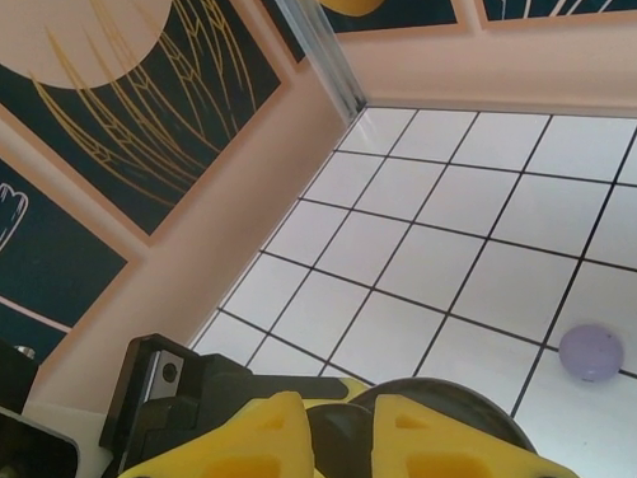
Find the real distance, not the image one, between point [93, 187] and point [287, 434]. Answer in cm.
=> roughly 60.4 centimetres
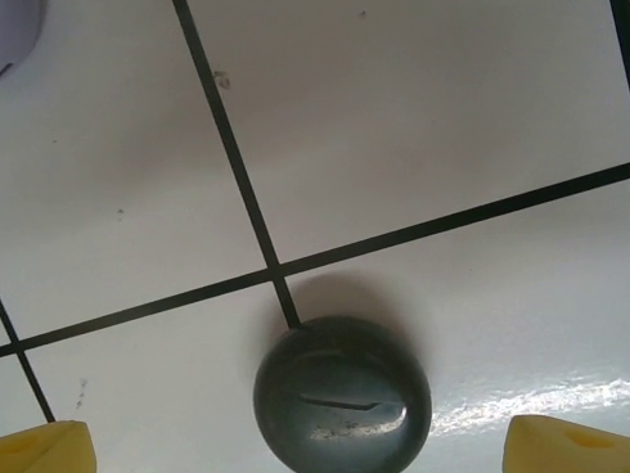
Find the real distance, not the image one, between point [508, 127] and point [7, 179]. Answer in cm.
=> roughly 15.0 centimetres
